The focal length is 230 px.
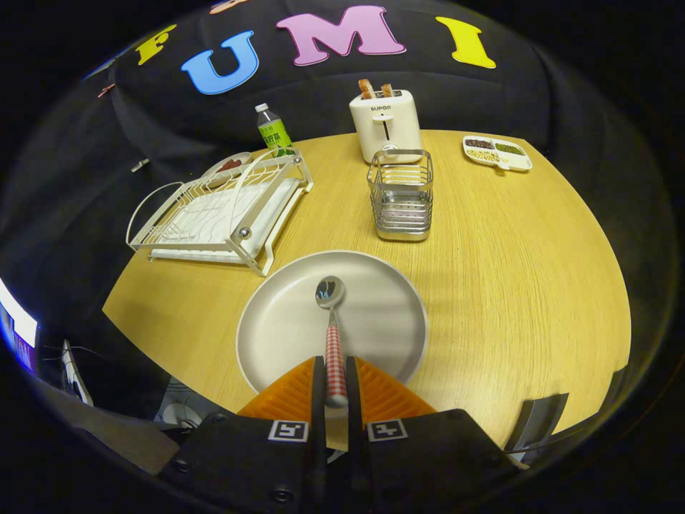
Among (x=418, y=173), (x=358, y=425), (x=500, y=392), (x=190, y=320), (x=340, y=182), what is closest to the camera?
(x=358, y=425)

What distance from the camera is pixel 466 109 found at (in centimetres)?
52.1

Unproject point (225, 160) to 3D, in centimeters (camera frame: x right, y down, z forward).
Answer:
(-41.0, -39.7, 69.2)

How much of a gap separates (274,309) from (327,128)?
0.696m

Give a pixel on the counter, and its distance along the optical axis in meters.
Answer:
[517, 272], 0.220 meters

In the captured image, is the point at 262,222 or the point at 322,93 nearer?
the point at 262,222

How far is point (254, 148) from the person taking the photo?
0.766 meters

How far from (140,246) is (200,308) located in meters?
0.278

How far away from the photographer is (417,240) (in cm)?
29.0

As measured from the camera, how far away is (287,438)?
0.053m

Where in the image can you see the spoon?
(332, 328)

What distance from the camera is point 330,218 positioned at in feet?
1.207

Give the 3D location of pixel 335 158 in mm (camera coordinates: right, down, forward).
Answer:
(-15, -272, 514)

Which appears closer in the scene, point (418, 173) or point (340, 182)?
point (418, 173)

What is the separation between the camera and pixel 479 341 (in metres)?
0.186

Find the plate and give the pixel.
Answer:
(275, 335)

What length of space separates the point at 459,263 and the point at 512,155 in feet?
1.166

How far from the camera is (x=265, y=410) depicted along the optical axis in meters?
0.075

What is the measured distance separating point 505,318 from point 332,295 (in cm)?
19.1

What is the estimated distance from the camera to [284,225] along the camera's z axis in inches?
15.26
